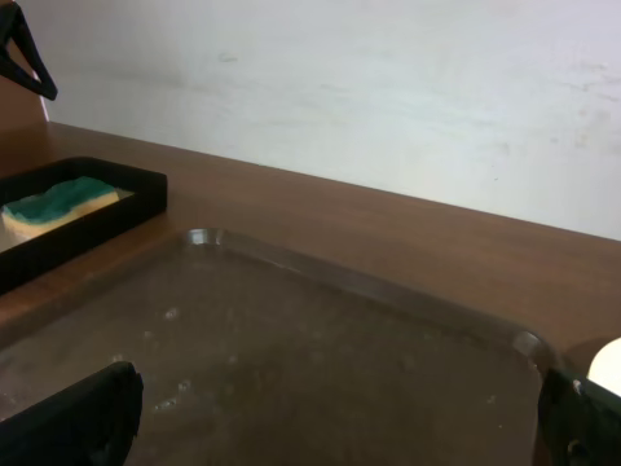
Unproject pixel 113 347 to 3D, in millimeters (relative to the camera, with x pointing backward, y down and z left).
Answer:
(-353, 94, 160)

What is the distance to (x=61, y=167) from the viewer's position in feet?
2.063

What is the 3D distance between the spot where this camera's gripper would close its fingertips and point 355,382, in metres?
0.239

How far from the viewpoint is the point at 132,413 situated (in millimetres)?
96

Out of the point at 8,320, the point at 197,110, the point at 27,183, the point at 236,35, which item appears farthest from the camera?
the point at 197,110

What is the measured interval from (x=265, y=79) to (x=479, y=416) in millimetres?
581

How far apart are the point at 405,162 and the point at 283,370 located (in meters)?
0.404

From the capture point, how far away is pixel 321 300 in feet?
1.334

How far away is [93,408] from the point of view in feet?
0.264

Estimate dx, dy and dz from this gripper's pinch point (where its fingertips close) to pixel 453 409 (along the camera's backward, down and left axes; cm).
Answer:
(-20.0, 9.2, -9.7)

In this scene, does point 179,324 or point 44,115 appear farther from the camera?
point 44,115

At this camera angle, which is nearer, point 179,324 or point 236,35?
point 179,324

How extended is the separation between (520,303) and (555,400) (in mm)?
364

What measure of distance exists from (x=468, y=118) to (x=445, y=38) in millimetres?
108

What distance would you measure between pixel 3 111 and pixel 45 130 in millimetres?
85

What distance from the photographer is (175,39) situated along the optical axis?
29.07 inches

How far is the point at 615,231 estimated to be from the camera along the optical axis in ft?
1.727

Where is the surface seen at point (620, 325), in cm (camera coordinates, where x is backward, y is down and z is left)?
(-38.0, 8.9, -29.6)

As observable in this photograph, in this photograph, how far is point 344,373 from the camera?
1.071 feet

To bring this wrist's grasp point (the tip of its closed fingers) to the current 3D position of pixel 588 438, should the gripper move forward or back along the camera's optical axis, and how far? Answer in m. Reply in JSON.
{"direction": "back", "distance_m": 0.021}

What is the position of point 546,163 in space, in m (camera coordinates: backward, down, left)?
(-0.534, -0.092, -0.313)

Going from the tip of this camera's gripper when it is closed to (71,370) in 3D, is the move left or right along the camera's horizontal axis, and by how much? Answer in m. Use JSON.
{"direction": "left", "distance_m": 0.188}

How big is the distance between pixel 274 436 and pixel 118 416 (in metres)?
0.213

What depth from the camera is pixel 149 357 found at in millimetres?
342

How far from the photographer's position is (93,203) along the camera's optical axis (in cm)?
55.1

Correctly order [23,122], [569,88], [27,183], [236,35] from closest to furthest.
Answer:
1. [569,88]
2. [27,183]
3. [236,35]
4. [23,122]
